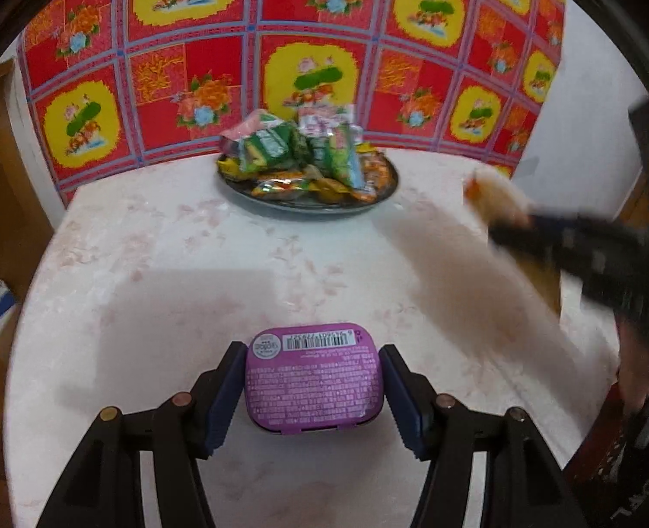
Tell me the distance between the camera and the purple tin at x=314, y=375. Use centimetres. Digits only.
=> 10.1
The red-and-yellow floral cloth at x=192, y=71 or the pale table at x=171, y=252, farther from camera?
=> red-and-yellow floral cloth
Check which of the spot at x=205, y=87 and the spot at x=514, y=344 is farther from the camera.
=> spot at x=205, y=87
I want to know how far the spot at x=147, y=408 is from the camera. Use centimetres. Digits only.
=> 9.6
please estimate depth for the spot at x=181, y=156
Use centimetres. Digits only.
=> 27.9
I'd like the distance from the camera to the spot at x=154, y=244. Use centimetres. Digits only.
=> 17.0
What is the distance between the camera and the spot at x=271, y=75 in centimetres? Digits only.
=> 24.3
